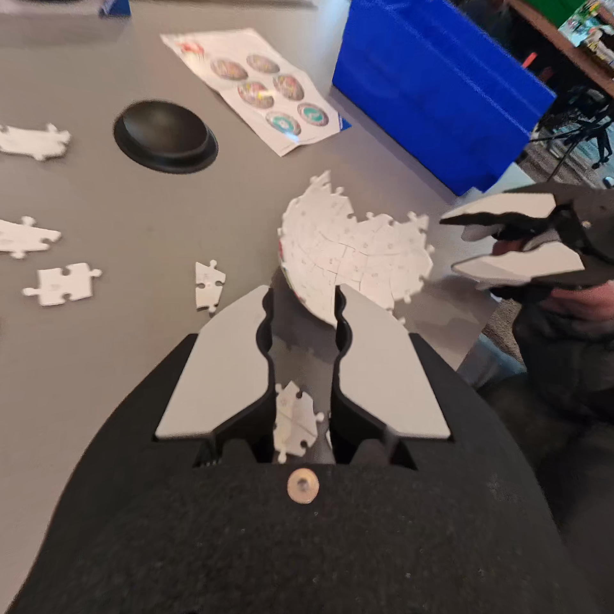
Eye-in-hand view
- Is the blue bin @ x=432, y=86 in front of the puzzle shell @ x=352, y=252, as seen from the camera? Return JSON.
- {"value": false}
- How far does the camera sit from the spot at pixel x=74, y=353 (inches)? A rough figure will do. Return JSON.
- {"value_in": 7}
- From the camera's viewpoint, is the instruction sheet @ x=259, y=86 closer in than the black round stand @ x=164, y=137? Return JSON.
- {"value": false}
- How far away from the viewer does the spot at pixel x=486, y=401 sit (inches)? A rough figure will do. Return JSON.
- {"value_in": 13}
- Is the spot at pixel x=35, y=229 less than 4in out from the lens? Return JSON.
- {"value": false}
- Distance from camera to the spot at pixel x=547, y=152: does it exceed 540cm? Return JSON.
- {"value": false}
